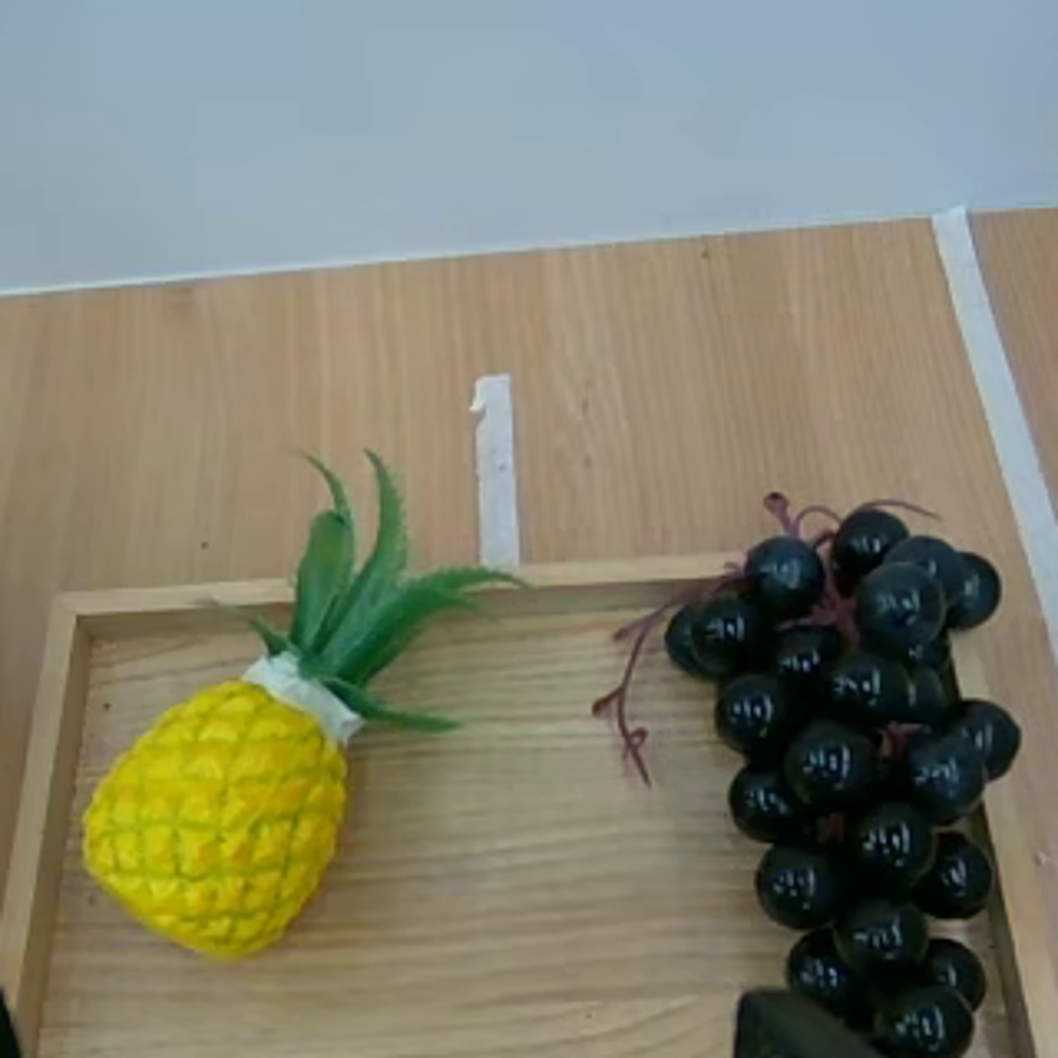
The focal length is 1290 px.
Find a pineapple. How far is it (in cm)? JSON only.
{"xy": [216, 818], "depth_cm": 29.2}
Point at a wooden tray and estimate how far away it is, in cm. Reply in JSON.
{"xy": [530, 940], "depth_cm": 33.2}
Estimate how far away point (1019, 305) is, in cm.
42.9
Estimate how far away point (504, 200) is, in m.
0.440
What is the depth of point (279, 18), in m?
0.376
